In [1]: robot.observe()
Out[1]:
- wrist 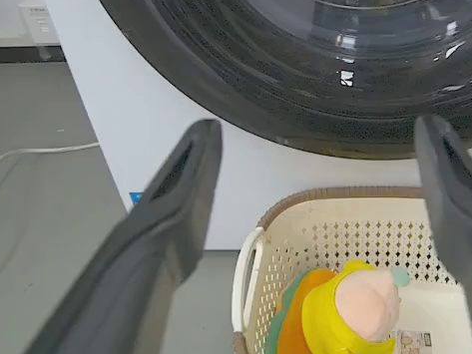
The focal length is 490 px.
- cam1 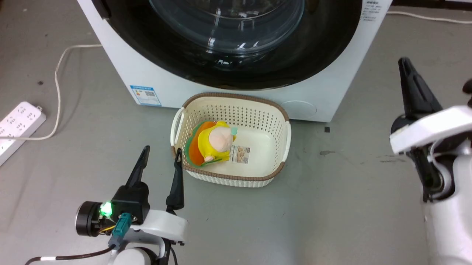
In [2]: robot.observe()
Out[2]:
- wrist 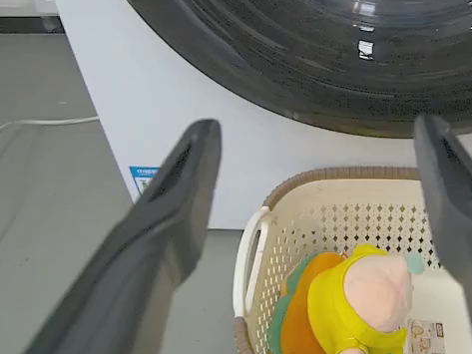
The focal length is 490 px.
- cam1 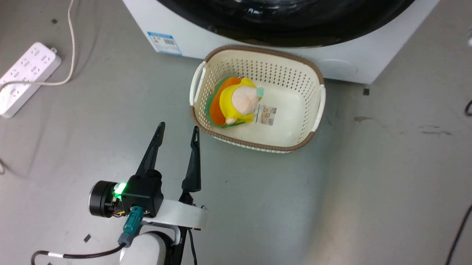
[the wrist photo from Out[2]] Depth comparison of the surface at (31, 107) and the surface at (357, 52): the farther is the surface at (31, 107).
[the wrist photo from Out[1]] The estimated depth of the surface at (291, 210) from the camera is 55.7 cm.
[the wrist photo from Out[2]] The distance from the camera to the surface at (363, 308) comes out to 43.1 cm.
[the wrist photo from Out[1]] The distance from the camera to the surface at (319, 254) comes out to 61.6 cm.
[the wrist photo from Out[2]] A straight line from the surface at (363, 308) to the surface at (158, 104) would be 27.8 cm long.
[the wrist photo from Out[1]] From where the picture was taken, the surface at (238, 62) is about 43.1 cm away.
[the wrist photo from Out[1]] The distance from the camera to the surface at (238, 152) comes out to 54.9 cm.
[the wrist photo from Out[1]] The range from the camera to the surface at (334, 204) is 56.0 cm.
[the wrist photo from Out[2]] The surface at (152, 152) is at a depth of 56.5 cm.
